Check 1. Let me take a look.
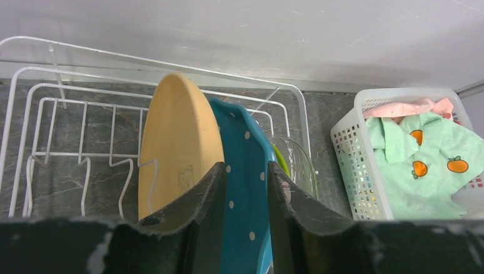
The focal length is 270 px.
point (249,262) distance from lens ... 21 cm
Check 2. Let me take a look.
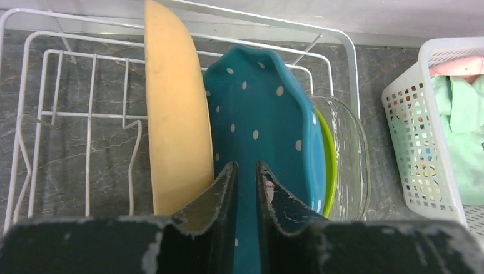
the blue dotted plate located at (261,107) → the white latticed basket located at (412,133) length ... 28 cm
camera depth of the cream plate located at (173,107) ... 15 cm
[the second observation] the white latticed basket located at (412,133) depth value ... 36 cm
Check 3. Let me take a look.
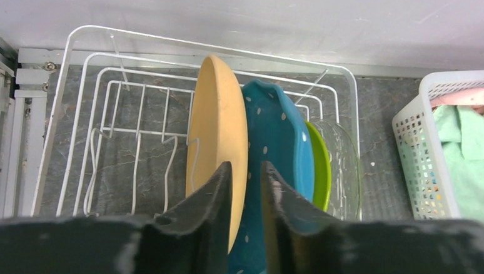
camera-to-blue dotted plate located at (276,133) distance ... 24 cm
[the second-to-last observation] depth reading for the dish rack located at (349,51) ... 28 cm
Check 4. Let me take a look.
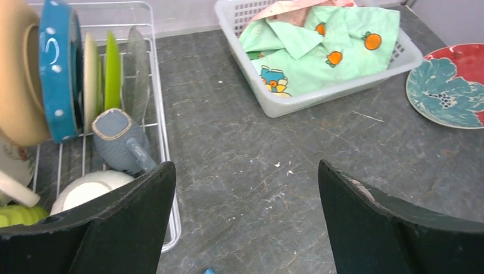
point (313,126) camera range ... 52 cm
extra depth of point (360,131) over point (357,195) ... 43 cm
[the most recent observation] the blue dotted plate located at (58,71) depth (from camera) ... 30 cm
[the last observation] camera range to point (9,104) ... 29 cm
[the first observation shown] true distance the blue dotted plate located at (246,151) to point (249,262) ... 9 cm
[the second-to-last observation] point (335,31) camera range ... 38 cm
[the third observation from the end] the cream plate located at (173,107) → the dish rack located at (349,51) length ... 21 cm
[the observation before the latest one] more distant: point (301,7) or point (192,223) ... point (301,7)
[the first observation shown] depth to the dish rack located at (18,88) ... 31 cm
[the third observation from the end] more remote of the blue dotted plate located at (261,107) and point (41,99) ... point (41,99)
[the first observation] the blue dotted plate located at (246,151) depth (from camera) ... 23 cm
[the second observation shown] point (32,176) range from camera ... 26 cm
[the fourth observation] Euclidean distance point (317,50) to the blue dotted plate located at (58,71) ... 46 cm
